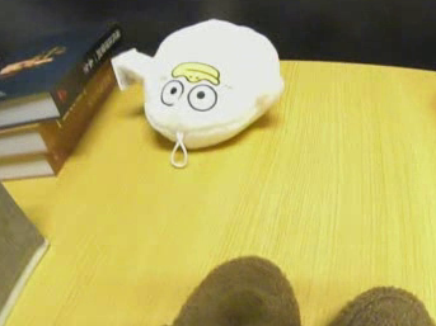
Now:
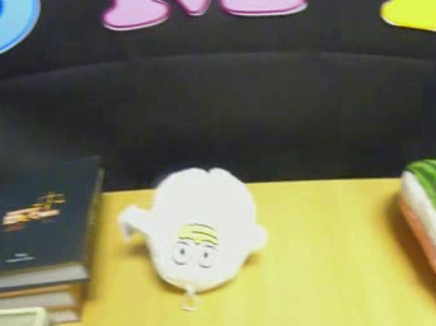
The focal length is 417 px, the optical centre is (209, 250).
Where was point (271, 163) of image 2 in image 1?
[316, 46]
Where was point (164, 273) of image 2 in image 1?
[152, 118]
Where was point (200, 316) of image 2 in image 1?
[189, 176]
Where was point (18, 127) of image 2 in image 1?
[51, 10]
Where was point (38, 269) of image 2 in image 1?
[9, 106]
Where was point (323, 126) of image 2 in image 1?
[383, 18]
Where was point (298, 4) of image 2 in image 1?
out of view
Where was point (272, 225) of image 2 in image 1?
[301, 95]
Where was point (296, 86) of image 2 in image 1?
out of view
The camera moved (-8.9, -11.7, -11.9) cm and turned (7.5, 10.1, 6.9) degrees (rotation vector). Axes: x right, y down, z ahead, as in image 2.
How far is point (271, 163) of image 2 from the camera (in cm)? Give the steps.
Same point in image 1: (316, 46)
Lens distortion: too large to triangulate
Depth ≈ 83.6 cm
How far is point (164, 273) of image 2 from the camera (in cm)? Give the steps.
Same point in image 1: (152, 118)
Lens distortion: too large to triangulate
Depth ≈ 53.4 cm
